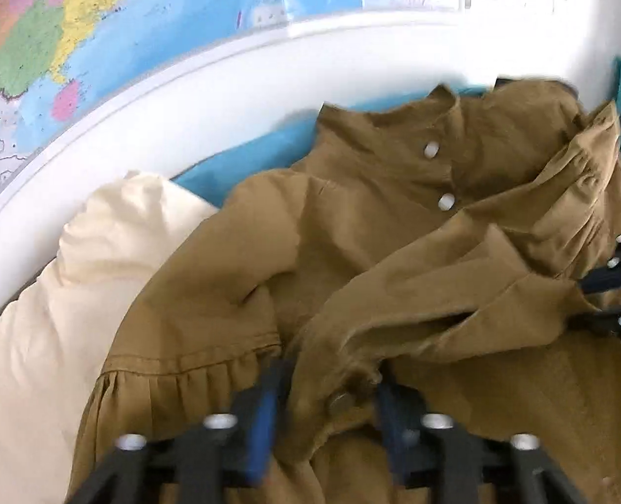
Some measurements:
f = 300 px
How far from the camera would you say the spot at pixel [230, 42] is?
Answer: 21.2 centimeters
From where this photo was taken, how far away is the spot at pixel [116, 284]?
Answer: 17.6 centimeters
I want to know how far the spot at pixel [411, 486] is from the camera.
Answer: 5.6 centimeters
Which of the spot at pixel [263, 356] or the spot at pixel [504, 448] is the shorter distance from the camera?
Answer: the spot at pixel [504, 448]
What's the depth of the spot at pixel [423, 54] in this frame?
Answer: 29.1 centimeters
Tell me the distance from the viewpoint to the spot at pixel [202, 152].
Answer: 28.8 centimeters
